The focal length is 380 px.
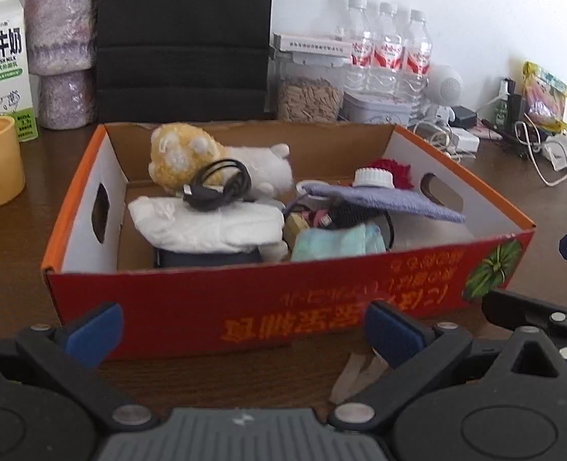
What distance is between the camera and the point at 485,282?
25.6 cm

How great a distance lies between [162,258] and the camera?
227mm

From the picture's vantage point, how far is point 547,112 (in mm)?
729

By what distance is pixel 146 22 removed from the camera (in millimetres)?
449

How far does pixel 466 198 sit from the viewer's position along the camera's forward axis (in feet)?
1.043

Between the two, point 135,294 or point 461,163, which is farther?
point 461,163

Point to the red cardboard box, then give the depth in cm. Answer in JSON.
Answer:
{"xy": [298, 303], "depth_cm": 20.3}

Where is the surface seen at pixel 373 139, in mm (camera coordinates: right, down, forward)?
(105, -103, 421)

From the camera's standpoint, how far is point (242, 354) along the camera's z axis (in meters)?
0.217

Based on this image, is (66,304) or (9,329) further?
(9,329)

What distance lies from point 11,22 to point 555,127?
111.8 cm

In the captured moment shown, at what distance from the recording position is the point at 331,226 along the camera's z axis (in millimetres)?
276

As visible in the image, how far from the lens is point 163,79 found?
0.497 m

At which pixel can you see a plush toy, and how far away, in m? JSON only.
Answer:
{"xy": [191, 155], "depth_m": 0.278}

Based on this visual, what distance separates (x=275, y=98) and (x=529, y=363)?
56.3 cm

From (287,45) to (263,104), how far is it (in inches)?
4.39

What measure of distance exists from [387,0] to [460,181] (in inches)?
17.82

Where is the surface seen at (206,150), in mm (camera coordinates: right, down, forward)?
(-58, -61, 279)

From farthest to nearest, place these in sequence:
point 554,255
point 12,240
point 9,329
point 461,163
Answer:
point 461,163 > point 554,255 > point 12,240 > point 9,329
